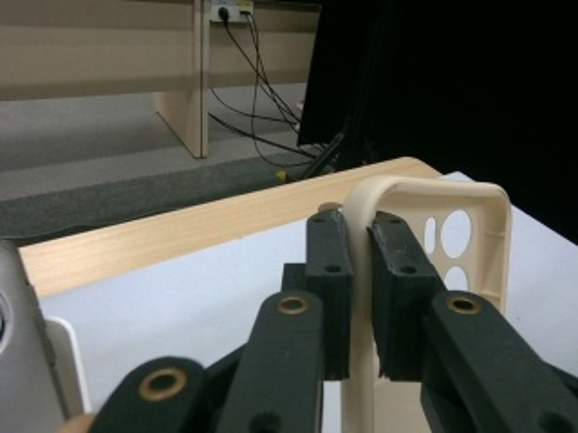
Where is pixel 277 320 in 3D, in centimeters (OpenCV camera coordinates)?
(-0.2, 1.8, 6.8)

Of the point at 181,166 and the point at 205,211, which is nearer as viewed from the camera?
the point at 205,211

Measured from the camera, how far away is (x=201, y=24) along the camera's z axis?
4.876ft

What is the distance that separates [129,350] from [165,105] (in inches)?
75.65

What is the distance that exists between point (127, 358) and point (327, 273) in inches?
10.92

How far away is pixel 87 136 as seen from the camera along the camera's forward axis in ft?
6.301

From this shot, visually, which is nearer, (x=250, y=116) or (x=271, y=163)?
(x=271, y=163)

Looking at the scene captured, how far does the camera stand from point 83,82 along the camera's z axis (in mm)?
1469

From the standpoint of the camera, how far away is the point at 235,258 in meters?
0.407

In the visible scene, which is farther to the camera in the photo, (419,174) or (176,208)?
(176,208)

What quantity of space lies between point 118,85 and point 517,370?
5.587 feet

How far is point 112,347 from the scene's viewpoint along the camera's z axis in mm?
312

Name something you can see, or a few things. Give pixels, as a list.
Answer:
- beige plastic phone case (443, 239)

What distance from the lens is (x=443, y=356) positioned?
64 millimetres

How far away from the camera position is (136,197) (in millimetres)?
1580

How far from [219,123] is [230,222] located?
180.0 cm

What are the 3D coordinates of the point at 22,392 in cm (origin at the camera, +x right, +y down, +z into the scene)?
(-13.4, 8.9, 20.9)

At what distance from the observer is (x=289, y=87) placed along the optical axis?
2.005m
